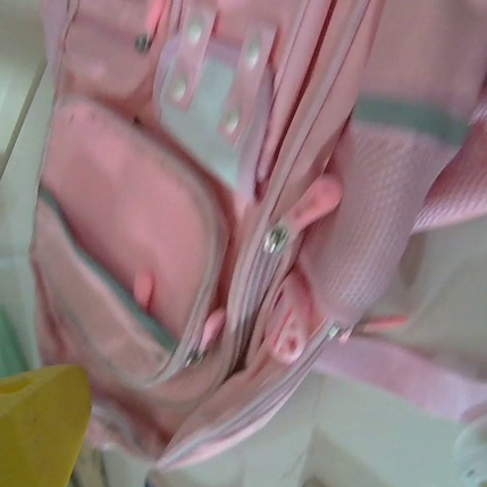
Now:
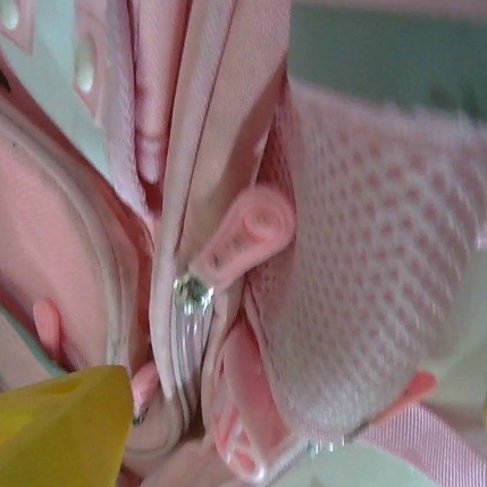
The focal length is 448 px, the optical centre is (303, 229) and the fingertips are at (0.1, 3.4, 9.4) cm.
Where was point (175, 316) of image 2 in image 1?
[257, 260]
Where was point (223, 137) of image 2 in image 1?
[310, 153]
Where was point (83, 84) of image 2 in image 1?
[229, 127]
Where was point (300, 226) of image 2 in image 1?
[346, 190]
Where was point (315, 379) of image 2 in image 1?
[349, 269]
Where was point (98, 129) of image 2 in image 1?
[234, 151]
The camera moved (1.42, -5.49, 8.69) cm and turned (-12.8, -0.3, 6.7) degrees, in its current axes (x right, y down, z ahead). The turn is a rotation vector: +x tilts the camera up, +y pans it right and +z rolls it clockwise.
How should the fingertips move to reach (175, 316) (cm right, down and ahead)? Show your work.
In image 1: (257, 260)
Lens distortion: small
With the camera's turn undone = (257, 260) rotated by (12.8, 0.3, -6.7) degrees = (257, 165)
Shift in y = 165 - 316 = -151 px
Pixels from centre = 165 - 229 = -64 px
Depth = (focal length * move down - pixels from centre * move ahead) / shift = (448 * (-5.49) - (-64) * 8.69) / (-151) = (-2459.52 - (-556.16)) / (-151) = -1903.36 / (-151) = 12.6 cm
Right of the camera = (x - centre x) * depth / focal length = (175 - 303) * 12.6 / 448 = -3.6 cm
Down from the camera = (y - centre y) * depth / focal length = (316 - 229) * 12.6 / 448 = 2.4 cm
From the fingertips = (right, down, depth) - fingertips = (-3.6, 2.4, 12.6) - (0.1, 3.4, 9.4) = (-3.7, -1.0, 3.2) cm
Between the fingers? no
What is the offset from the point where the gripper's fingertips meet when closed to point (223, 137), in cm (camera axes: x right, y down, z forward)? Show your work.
In image 1: (310, 153)
Lens distortion: small
With the camera's turn undone = (310, 153) rotated by (12.8, 0.3, -6.7) degrees = (297, 44)
Shift in y = 44 - 137 = -93 px
Pixels from centre = 44 - 229 = -185 px
Depth = (focal length * move down - pixels from centre * move ahead) / shift = (448 * (-5.49) - (-185) * 8.69) / (-93) = (-2459.52 - (-1607.65)) / (-93) = -851.87 / (-93) = 9.2 cm
Right of the camera = (x - centre x) * depth / focal length = (223 - 303) * 9.2 / 448 = -1.6 cm
Down from the camera = (y - centre y) * depth / focal length = (137 - 229) * 9.2 / 448 = -1.9 cm
From the fingertips = (right, down, depth) - fingertips = (-1.6, -1.9, 9.2) - (0.1, 3.4, 9.4) = (-1.7, -5.3, -0.2) cm
Between the fingers? no
